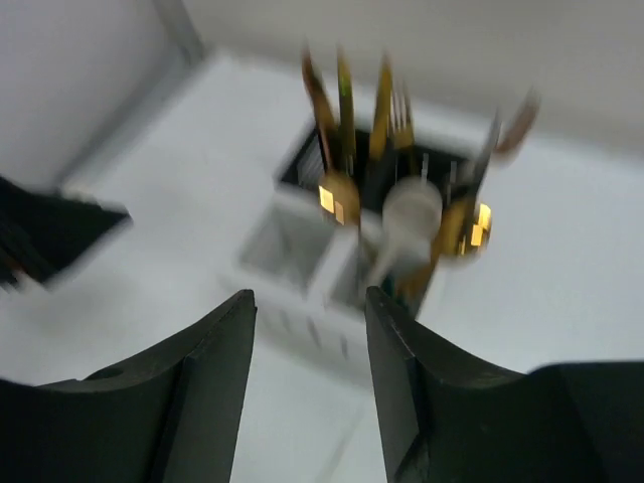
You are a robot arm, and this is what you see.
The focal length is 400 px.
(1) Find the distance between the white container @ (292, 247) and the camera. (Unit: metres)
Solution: The distance between the lens and the white container @ (292, 247) is 0.442m.
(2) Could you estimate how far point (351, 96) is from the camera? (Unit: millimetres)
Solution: The camera is separated from point (351, 96) by 397mm.
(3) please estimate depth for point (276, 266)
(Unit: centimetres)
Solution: In camera coordinates, point (276, 266) has a depth of 43.3cm.
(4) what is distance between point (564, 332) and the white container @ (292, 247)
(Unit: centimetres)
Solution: Going straight from point (564, 332) to the white container @ (292, 247) covers 30.8cm.
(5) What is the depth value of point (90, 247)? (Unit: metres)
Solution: Point (90, 247) is at a depth of 0.305m.
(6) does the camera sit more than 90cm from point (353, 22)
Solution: no
